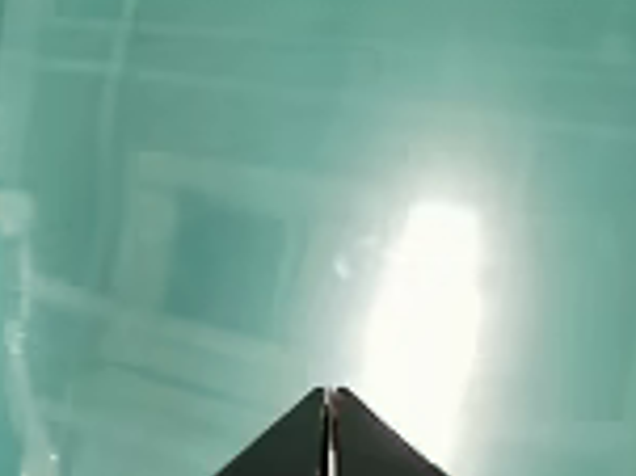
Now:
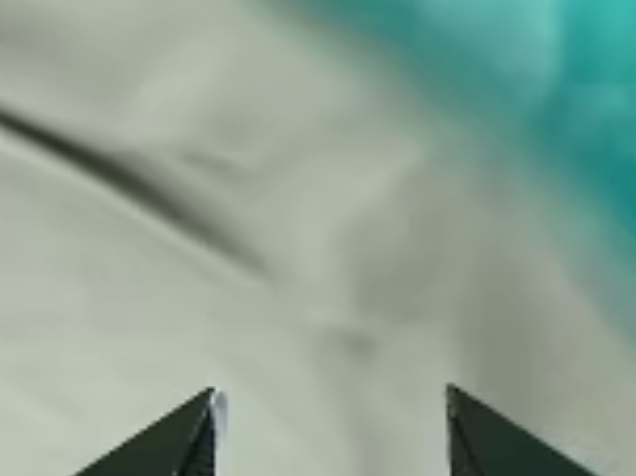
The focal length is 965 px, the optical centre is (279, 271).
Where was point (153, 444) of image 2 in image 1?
on the gripper
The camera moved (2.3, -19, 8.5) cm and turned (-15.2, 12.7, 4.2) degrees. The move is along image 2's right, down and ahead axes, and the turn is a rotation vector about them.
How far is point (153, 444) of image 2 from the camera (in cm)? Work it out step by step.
Same point in image 1: it moves with the camera, so can't triangulate
Estimated depth ≈ 14.1 cm
